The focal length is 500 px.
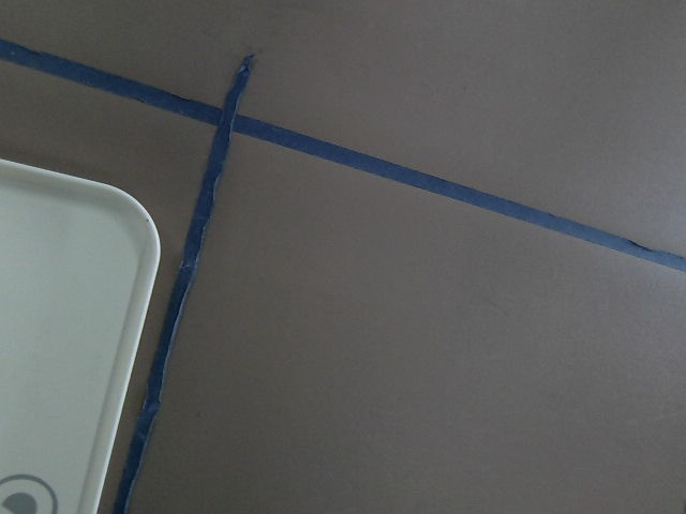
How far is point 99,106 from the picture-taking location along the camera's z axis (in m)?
0.262

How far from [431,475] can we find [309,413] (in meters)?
0.093

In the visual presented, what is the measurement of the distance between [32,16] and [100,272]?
135 mm

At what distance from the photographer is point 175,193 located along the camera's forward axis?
0.896 ft

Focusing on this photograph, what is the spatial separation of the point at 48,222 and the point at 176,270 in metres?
0.067

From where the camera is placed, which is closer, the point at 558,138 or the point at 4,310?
the point at 4,310

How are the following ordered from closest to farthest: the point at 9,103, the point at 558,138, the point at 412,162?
the point at 9,103
the point at 412,162
the point at 558,138

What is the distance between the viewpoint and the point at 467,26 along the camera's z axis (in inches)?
12.40

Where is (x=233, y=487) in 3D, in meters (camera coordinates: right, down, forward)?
(-0.064, 0.132, 0.287)

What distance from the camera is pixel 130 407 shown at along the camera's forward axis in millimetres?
271

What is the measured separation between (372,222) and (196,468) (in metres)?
0.175

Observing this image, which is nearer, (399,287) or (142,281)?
(142,281)

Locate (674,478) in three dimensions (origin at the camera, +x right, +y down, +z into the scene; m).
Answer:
(0.250, 0.165, 0.373)

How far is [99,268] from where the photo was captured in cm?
26.2

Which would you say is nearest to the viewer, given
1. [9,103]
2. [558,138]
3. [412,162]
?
[9,103]

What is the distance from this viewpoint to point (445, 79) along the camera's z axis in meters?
0.312

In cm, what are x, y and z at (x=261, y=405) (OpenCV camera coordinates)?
(-4.8, 8.5, 29.0)

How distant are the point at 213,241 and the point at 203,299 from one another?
0.033 metres

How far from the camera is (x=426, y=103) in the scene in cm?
31.0

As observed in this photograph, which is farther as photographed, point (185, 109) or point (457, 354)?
point (457, 354)

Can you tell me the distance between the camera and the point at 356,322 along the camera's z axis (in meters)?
0.304

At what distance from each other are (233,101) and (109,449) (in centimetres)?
20.0

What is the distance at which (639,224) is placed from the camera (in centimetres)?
35.6
